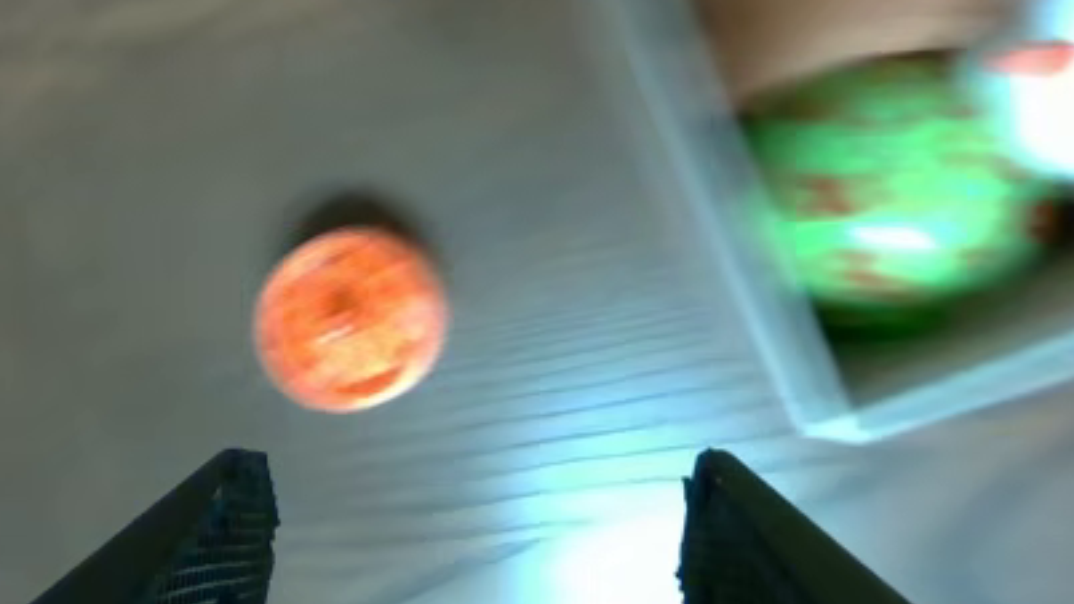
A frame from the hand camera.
- Which has more distance from the camera: the green ball seen at (909, 212) or the small orange wheel seen at (351, 319)?
- the small orange wheel
- Is the small orange wheel seen at (351, 319)'s width under 20 mm? (yes/no)
- no
- How wide do my fingers need to spread to hold the green ball seen at (909, 212)? [millimetres]
- about 50 mm
